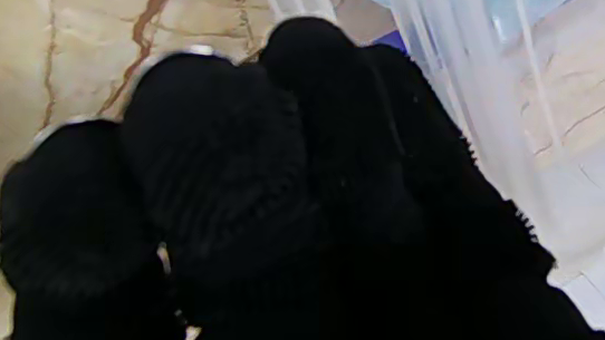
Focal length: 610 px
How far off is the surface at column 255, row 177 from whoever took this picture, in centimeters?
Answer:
8.8 centimeters
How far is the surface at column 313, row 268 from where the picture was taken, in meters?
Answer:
0.088 meters
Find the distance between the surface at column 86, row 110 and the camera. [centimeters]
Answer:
23.1 centimeters
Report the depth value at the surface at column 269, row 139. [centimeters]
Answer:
9.0 centimeters
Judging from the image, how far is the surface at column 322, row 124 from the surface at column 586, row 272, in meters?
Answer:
0.350 meters
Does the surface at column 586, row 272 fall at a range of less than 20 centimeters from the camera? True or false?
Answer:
false
